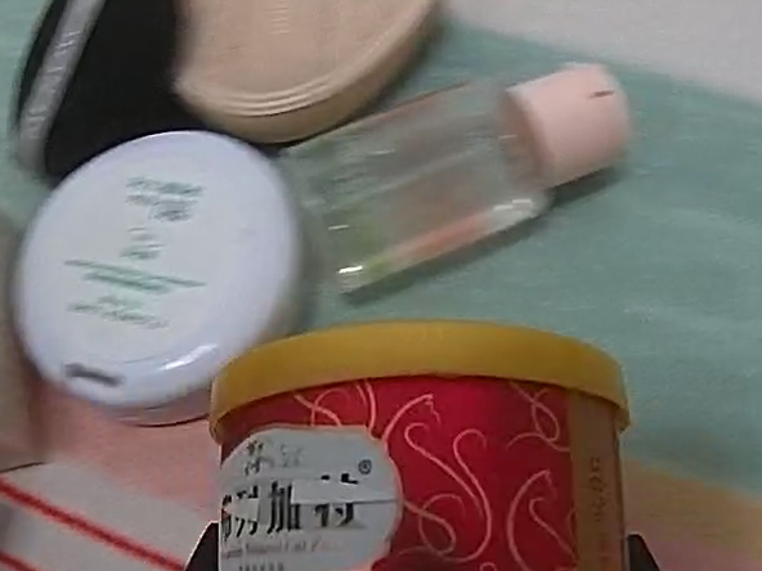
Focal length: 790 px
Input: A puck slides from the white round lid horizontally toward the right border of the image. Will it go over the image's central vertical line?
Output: yes
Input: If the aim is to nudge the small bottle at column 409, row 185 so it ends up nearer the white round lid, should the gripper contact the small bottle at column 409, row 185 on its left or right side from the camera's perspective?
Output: right
